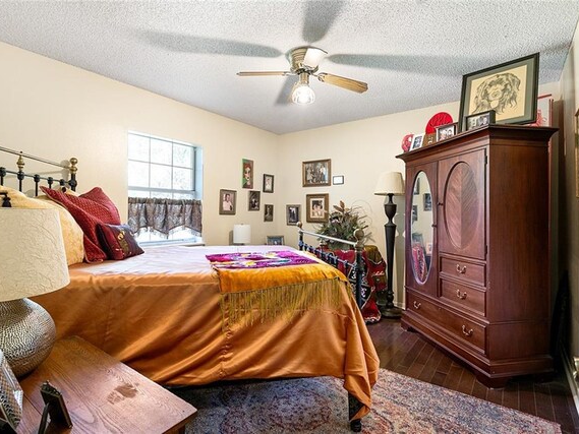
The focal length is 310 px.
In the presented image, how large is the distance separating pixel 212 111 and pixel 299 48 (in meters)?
1.89

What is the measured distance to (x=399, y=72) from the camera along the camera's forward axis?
2.70m

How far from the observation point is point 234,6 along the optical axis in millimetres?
1892

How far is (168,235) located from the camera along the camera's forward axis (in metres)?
3.58

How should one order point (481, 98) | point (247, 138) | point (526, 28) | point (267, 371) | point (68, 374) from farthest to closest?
point (247, 138), point (481, 98), point (526, 28), point (267, 371), point (68, 374)

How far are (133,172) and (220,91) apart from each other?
127 cm

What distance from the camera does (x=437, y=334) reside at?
8.33 ft

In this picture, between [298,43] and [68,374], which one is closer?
[68,374]

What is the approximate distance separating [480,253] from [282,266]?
1442 millimetres

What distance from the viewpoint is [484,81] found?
2435 millimetres

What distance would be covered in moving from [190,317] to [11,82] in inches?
94.5

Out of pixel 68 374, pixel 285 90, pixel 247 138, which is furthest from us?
pixel 247 138

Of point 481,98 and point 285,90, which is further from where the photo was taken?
point 285,90

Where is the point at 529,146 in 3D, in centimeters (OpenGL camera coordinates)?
(167, 49, -207)

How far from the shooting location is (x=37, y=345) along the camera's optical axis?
38.4 inches

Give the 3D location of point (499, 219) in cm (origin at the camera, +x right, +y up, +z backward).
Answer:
(144, -1, -205)

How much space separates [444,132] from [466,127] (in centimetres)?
35

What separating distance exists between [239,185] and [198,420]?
3.03 metres

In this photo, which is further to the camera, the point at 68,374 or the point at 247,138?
the point at 247,138

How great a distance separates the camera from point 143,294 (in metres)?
1.55

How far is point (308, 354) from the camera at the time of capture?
1.61 meters

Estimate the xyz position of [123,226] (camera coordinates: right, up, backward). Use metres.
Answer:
(-1.23, -0.07, -2.31)

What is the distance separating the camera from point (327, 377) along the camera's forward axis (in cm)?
216
